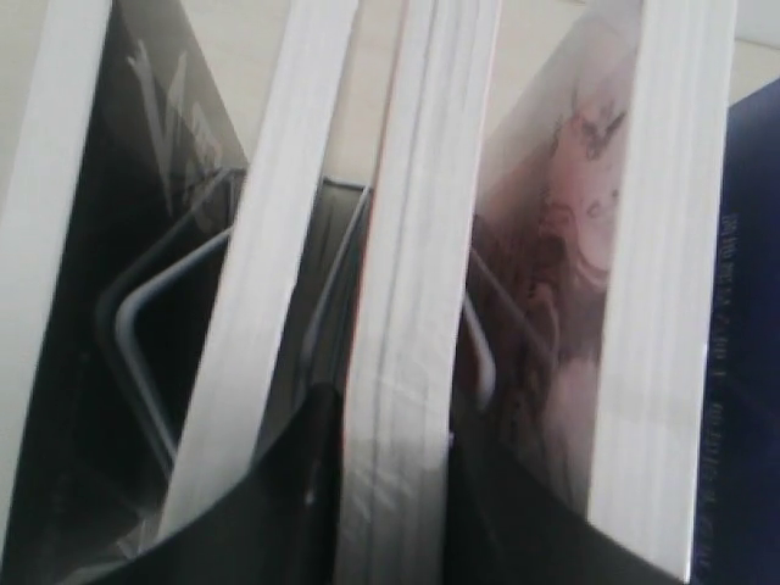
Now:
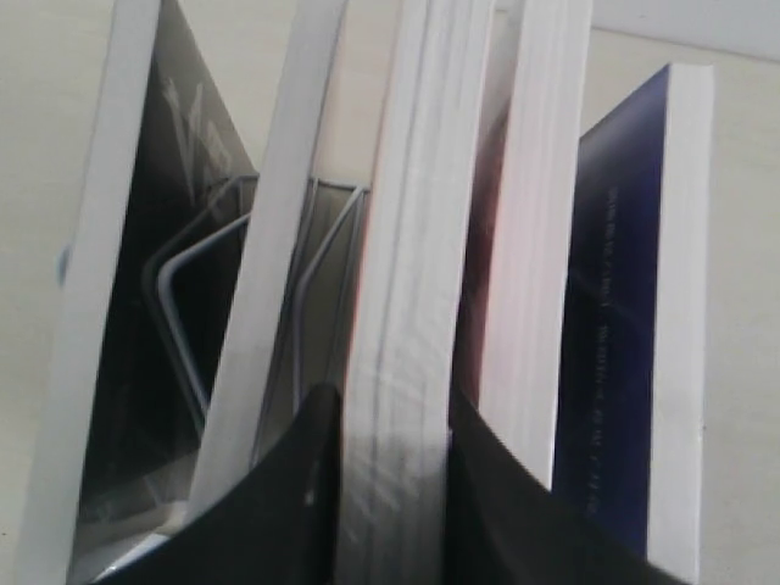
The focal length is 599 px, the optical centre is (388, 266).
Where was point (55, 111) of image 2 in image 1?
[21, 85]
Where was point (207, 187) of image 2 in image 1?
[190, 184]
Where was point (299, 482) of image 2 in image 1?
on the gripper
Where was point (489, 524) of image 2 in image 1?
on the gripper
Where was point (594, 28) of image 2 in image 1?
[635, 20]
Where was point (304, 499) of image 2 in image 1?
on the gripper
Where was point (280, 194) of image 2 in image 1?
[291, 211]
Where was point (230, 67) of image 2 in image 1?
[225, 44]
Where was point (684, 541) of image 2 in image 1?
out of view
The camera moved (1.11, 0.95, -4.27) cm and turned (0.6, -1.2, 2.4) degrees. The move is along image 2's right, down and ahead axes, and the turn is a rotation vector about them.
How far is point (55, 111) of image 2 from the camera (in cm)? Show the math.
Match in image 1: (21, 85)
Lens distortion: small
Corrected for the turn = (21, 85) rotated by (-0.6, 1.2, -2.4) degrees = (32, 109)
Parallax in x = 32 - 55 = -23 px
Pixels from centre = 32 - 388 = -356 px
Depth = (focal length * move right - pixels from centre * move ahead) / parallax = (599 * 1.11 - (-356) * (-4.27)) / (-23) = (664.89 - 1520.12) / (-23) = -855.23 / (-23) = 37.2 cm
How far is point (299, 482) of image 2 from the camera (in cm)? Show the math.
Match in image 1: it moves with the camera, so can't triangulate
Depth ≈ 7.6 cm
